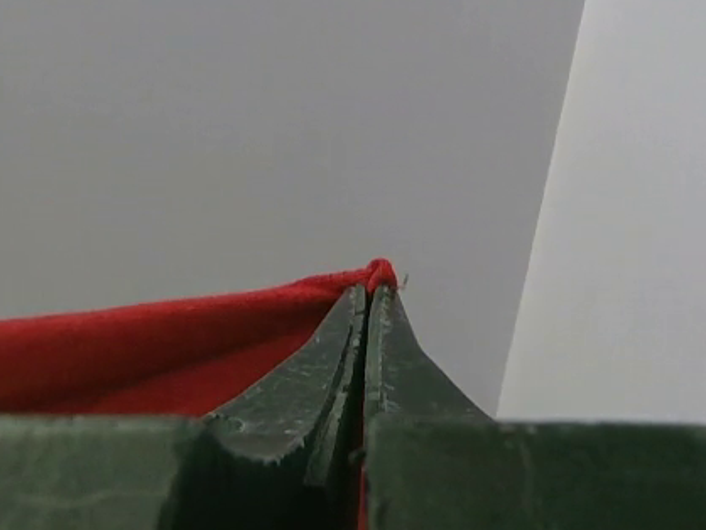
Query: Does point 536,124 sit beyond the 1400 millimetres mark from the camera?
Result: Nope.
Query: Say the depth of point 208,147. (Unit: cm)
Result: 66.4 centimetres.
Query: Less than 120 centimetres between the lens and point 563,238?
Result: Yep.
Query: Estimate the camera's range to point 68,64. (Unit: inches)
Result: Roughly 24.1 inches from the viewpoint.
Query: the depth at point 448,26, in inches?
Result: Somewhere near 23.5 inches.
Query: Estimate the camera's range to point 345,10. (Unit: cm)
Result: I'd estimate 58.7 centimetres.
